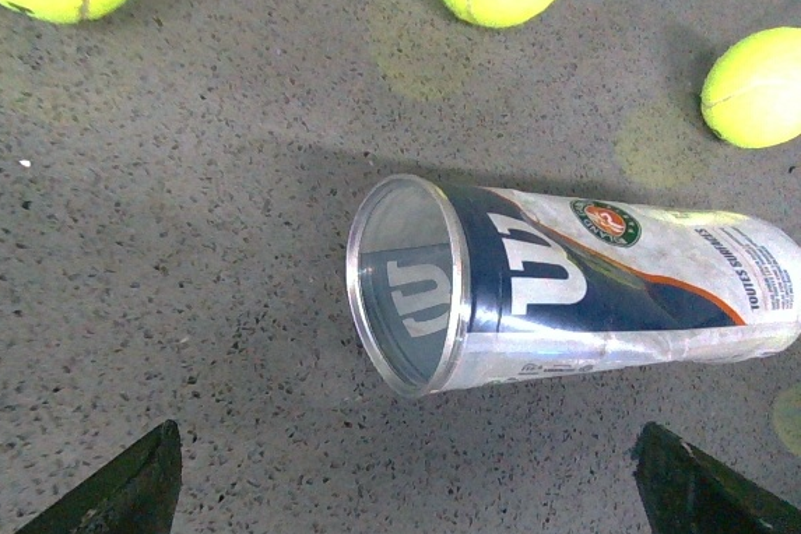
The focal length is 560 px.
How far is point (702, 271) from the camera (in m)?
0.213
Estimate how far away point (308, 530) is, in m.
0.195
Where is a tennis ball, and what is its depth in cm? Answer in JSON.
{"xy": [752, 84], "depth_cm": 32.2}
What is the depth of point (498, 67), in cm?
28.5
